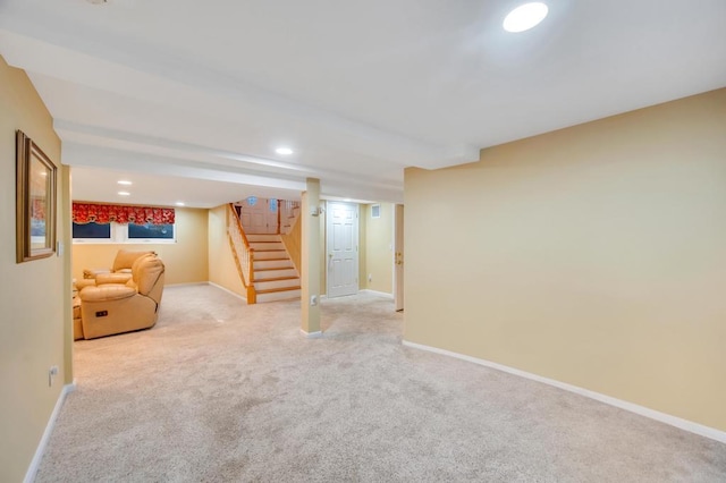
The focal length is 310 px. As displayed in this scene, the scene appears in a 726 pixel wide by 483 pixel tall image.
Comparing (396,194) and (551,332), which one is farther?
(396,194)

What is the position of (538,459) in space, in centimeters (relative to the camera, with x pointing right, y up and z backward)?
(102, -127, -179)

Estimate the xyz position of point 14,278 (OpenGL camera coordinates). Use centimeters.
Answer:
(-165, -17, -146)

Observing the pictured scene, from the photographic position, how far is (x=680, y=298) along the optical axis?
207 centimetres

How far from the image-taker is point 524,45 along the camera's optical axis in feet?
4.64

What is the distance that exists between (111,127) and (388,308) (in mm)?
4493

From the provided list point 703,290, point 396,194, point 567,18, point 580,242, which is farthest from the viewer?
point 396,194

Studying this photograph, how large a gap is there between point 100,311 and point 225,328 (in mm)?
1499

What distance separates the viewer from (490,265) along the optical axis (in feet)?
9.98

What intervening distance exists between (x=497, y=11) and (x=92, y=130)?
2854 millimetres

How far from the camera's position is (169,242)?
7.79 metres

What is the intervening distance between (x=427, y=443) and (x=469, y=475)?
31 centimetres

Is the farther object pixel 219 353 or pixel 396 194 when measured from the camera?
pixel 396 194

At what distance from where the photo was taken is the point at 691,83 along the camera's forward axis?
5.96 feet

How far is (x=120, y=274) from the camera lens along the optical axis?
5.65 m

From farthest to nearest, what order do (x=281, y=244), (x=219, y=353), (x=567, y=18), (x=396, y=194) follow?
(x=281, y=244) → (x=396, y=194) → (x=219, y=353) → (x=567, y=18)

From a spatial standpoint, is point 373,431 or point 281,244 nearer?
point 373,431

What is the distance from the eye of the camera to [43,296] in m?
1.98

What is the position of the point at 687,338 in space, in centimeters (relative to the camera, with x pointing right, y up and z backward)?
(217, -65, -205)

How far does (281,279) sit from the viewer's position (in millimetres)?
6719

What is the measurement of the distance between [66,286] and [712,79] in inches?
189

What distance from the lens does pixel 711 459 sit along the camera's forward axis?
1784mm

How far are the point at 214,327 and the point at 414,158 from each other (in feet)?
12.1
